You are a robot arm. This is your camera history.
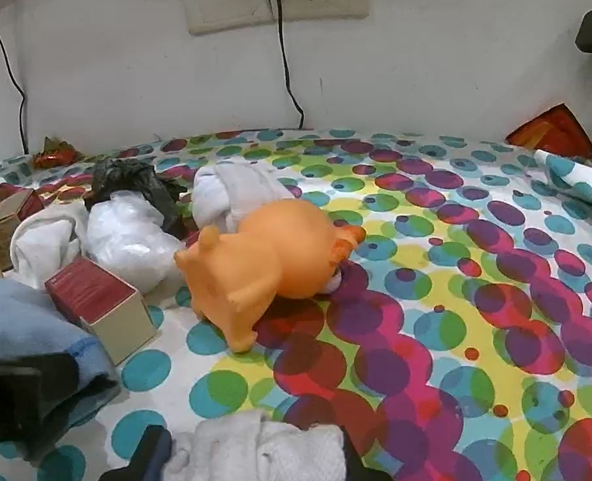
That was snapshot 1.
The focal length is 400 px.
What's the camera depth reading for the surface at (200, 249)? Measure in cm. 15.8 cm
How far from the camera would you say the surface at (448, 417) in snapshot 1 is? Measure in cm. 13.4 cm
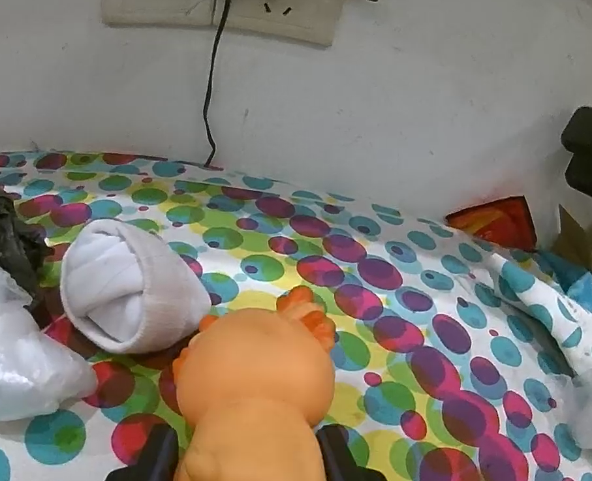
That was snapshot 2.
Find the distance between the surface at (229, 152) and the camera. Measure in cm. 31.7 cm
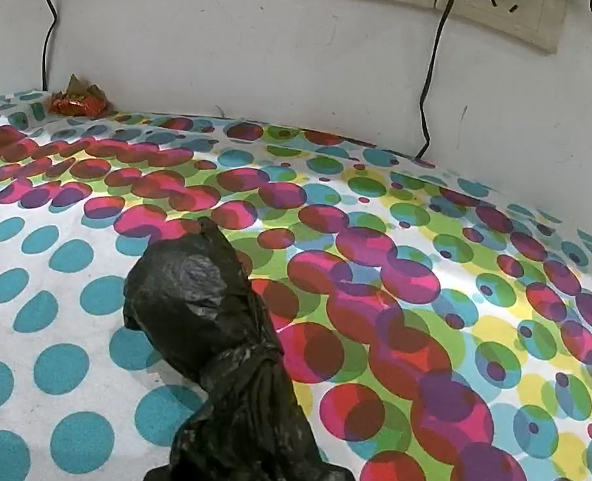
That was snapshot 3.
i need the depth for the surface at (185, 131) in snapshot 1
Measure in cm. 42.8 cm
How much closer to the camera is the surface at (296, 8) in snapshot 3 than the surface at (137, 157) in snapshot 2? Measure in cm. 5.1 cm
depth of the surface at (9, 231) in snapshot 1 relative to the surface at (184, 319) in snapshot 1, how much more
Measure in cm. 5.2 cm
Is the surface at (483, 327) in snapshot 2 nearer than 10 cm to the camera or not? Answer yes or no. No
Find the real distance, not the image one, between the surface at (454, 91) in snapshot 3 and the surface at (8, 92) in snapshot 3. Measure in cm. 48.3 cm
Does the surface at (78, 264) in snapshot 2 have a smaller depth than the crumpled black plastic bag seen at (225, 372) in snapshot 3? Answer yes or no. No
